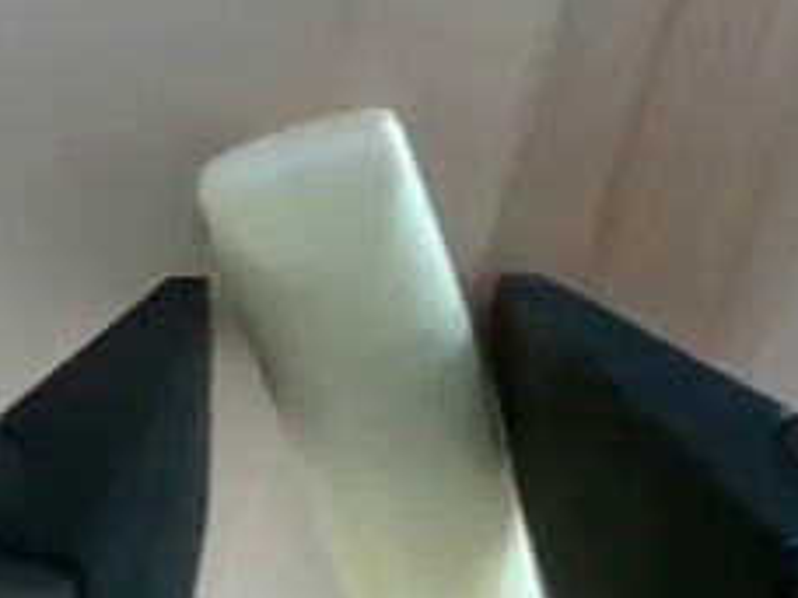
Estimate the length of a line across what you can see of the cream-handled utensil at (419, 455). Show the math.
Real size ≈ 1.8 cm
Opposite edges: (307, 495), (498, 428)
Size in the image = sqrt((498 - 307)^2 + (495 - 428)^2) = 202 px
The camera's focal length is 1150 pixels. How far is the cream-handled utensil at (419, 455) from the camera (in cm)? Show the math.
Depth = focal length * real size / size in the image = 1150 * 1.8 / 202 = 10.2 cm
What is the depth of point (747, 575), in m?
0.066
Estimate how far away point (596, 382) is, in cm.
8.6
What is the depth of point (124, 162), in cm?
10.2
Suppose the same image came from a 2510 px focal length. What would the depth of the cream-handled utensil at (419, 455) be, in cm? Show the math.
Depth = focal length * real size / size in the image = 2510 * 1.8 / 202 = 22.4 cm
